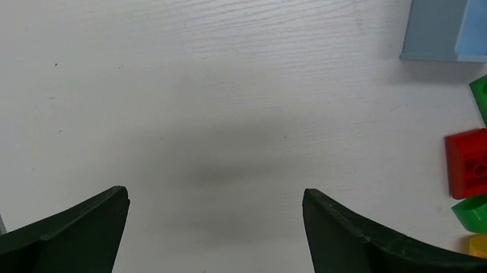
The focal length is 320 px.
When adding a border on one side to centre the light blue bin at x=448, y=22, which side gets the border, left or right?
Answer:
right
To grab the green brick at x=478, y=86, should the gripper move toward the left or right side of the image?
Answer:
right
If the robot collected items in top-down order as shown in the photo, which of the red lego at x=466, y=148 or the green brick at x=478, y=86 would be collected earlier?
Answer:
the green brick
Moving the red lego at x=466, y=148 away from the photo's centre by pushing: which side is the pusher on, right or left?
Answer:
left
